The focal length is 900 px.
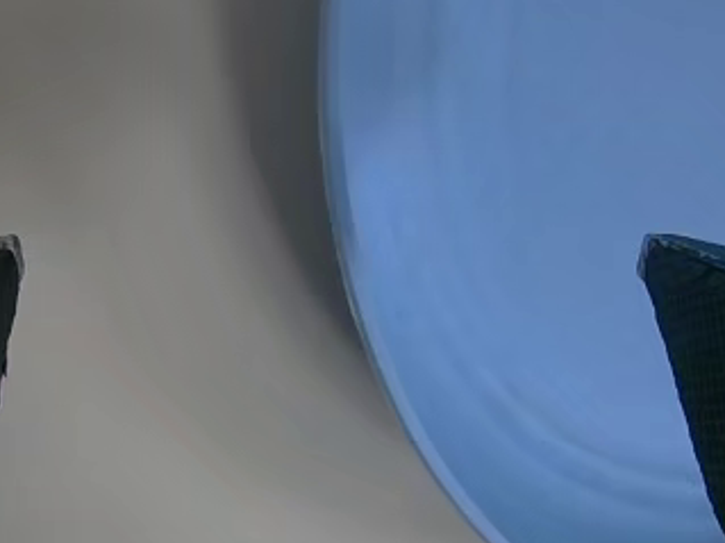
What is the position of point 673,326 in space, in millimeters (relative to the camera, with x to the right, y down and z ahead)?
(34, 6, 104)

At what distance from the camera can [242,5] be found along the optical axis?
0.127 metres

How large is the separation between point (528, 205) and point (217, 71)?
0.057 m

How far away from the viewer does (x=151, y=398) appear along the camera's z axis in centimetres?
13.5

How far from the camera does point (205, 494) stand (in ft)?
0.465

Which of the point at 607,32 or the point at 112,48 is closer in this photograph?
the point at 112,48

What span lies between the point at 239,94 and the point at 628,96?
67 millimetres

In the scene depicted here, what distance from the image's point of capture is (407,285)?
142 mm

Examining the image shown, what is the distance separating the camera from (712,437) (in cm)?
9.7

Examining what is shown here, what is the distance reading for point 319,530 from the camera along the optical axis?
15.3 centimetres

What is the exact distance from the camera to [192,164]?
0.130m

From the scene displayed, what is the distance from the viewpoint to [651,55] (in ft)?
0.508

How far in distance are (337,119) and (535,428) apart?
0.241ft

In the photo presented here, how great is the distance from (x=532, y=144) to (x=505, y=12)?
2.2 cm

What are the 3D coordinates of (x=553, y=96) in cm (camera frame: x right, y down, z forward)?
(3.1, -2.9, 14.9)

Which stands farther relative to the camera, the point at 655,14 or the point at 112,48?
the point at 655,14

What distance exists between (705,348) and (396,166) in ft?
0.181

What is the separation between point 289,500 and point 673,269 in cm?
7.5

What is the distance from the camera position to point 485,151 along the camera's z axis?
146mm

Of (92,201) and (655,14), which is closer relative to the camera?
(92,201)

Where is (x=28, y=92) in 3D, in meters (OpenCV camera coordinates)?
(-0.045, -0.024, 0.117)
